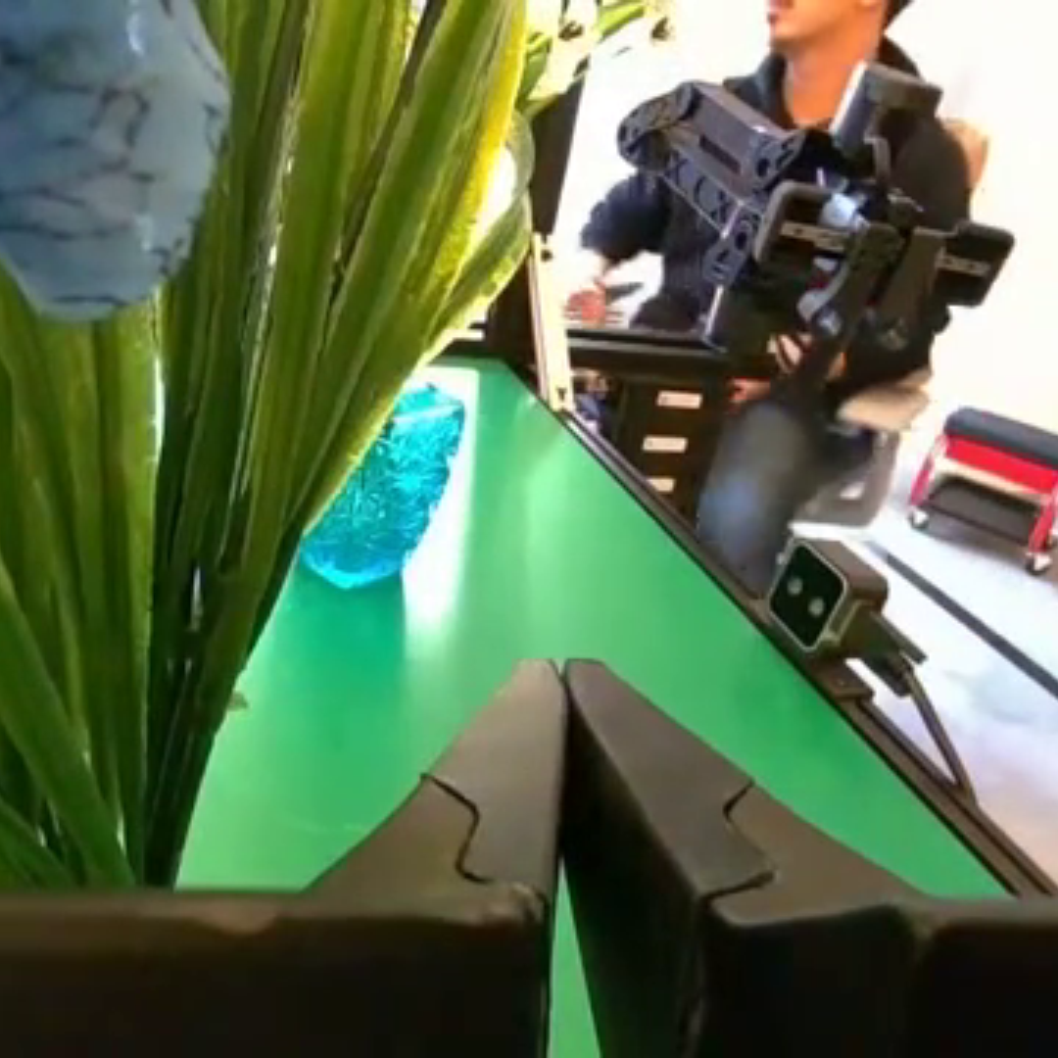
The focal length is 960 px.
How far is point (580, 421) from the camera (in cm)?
72.8
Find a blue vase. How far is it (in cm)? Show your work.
Pixel: (362, 542)
Edge pixels: (334, 584), (457, 398)
Apparent span = sqrt((457 - 334)**2 + (584 - 398)**2) = 223 px
Actual span ~ 11.2 cm
Distance = focal length * actual span / apparent span = 960 * 11.2 / 223 = 48.2 cm
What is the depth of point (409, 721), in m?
0.394
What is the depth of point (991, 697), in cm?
204.6
